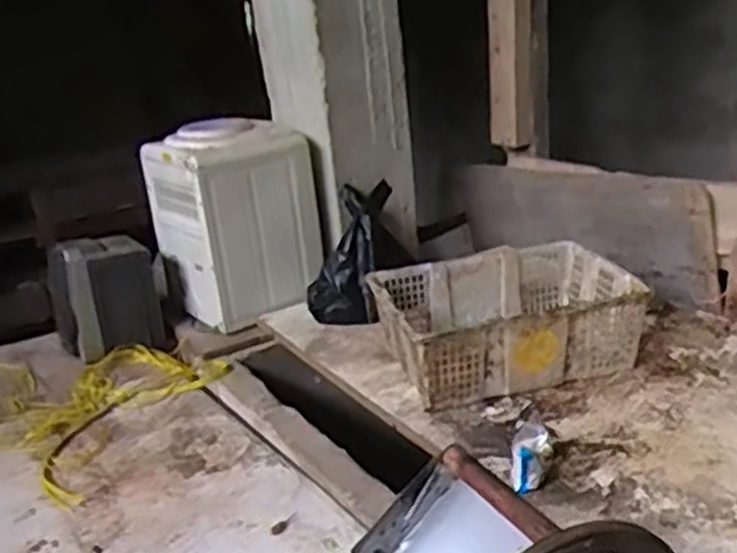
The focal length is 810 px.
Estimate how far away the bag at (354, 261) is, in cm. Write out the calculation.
Edges: (380, 181), (349, 325)
Actual size ≈ 34.2 cm
Apparent size = sqrt((380 - 349)^2 + (325 - 181)^2) = 147 px
Distance = focal length * actual size / apparent size = 810 * 34.2 / 147 = 188.4 cm
